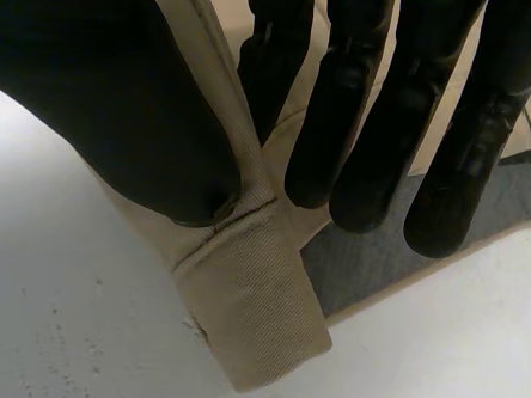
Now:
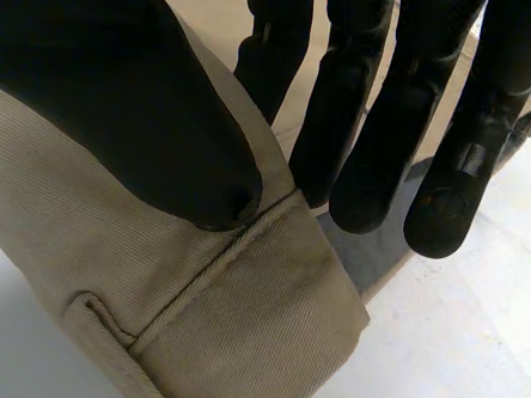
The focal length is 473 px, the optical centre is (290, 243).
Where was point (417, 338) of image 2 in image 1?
[513, 292]
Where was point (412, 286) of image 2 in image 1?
[520, 244]
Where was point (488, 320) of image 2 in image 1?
out of view
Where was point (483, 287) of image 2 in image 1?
out of view
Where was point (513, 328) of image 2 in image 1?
out of view
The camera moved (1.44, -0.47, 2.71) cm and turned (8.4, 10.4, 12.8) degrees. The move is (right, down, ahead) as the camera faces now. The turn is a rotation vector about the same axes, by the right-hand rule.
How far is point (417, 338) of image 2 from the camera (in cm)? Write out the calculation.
Match in image 1: (513, 292)
Lens distortion: small
With the camera's turn undone = (513, 292) rotated by (-8.4, -10.4, -12.8) degrees = (431, 318)
Parallax in y = 318 - 338 = -20 px
Pixels from centre = 318 - 243 = 75 px
Depth = (focal length · move down - pixels from centre · move ahead) / parallax = (473 · (-0.47) - 75 · 2.71) / (-20) = (-222.31 - 203.25) / (-20) = -425.56 / (-20) = 21.3 cm
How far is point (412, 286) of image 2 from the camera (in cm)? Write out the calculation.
Match in image 1: (520, 244)
Lens distortion: small
With the camera's turn undone = (520, 244) rotated by (-8.4, -10.4, -12.8) degrees = (425, 272)
Parallax in y = 272 - 286 = -14 px
Pixels from centre = 272 - 243 = 29 px
Depth = (focal length · move down - pixels from centre · move ahead) / parallax = (473 · (-0.47) - 29 · 2.71) / (-14) = (-222.31 - 78.59) / (-14) = -300.9 / (-14) = 21.5 cm
